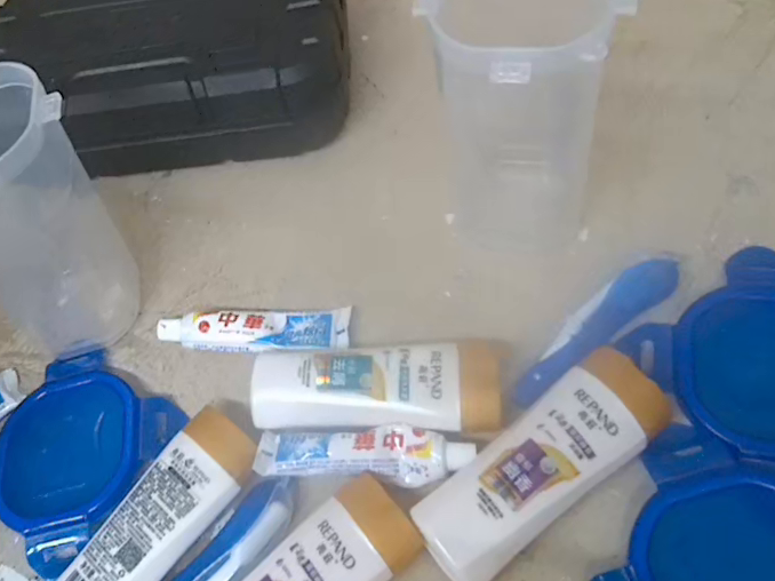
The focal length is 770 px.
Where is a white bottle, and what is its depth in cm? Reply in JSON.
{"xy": [597, 415], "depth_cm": 33.3}
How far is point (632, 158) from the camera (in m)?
0.435
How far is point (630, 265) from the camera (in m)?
0.398
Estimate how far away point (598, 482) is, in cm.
32.8
